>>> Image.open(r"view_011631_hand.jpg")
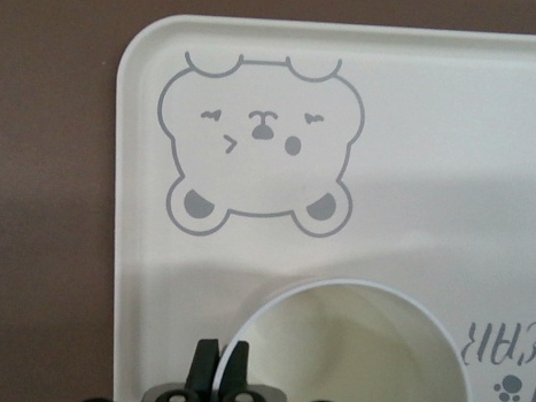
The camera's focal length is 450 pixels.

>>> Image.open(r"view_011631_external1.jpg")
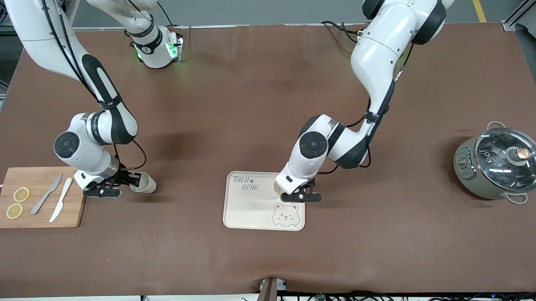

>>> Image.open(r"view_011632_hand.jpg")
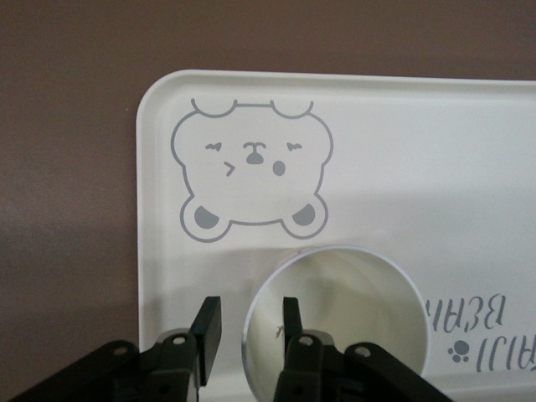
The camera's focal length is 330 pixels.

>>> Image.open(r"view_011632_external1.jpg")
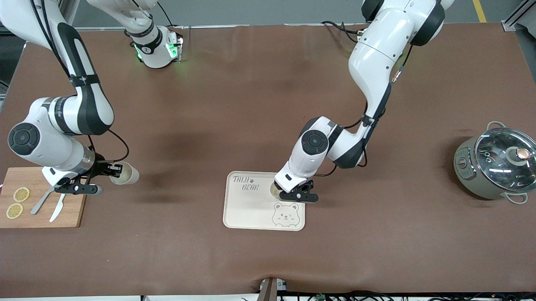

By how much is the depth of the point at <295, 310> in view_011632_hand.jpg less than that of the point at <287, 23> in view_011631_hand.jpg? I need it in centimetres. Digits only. 7.1
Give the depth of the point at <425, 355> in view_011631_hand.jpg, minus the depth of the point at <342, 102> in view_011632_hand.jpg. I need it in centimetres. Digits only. -4.3
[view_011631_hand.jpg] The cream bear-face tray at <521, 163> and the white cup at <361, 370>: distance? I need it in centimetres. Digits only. 14.1
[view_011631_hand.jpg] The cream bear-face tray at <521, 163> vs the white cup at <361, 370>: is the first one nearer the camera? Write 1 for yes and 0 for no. 0
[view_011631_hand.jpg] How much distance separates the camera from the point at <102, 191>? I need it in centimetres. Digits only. 21.9
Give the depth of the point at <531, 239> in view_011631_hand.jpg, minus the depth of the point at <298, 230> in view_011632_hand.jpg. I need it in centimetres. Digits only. 3.3
